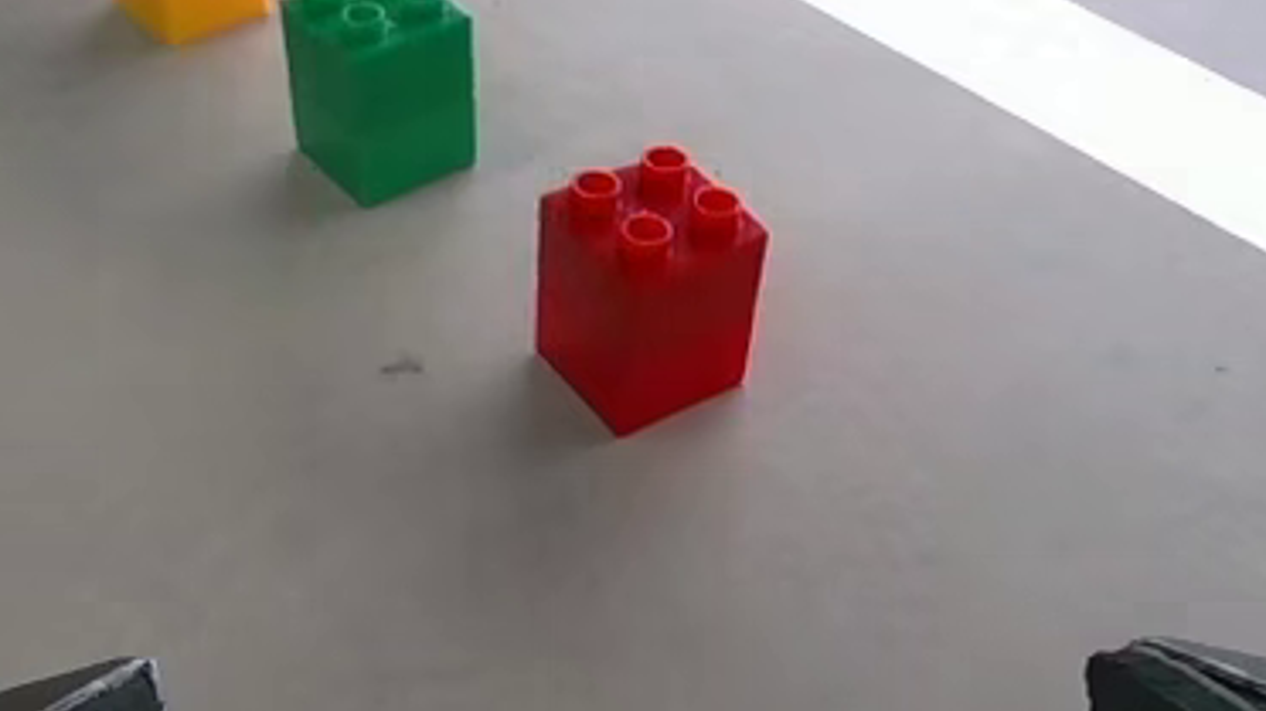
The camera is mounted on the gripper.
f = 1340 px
1. Range to the red cube? [meters]
Seen from the camera, the red cube lies at a depth of 0.215 m.
2. Let's figure out how wide the red cube is. [meters]
The red cube is roughly 0.038 m across.
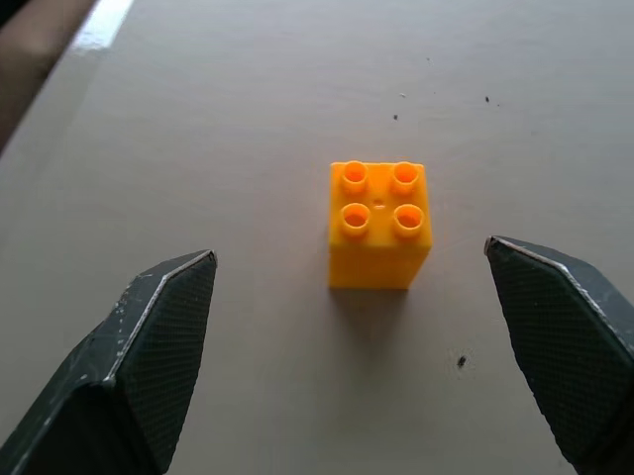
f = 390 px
3. Range to the yellow cube? [meters]
Seen from the camera, the yellow cube lies at a depth of 0.125 m.
4. Let's figure out how wide the yellow cube is. [meters]
The yellow cube is roughly 0.032 m across.
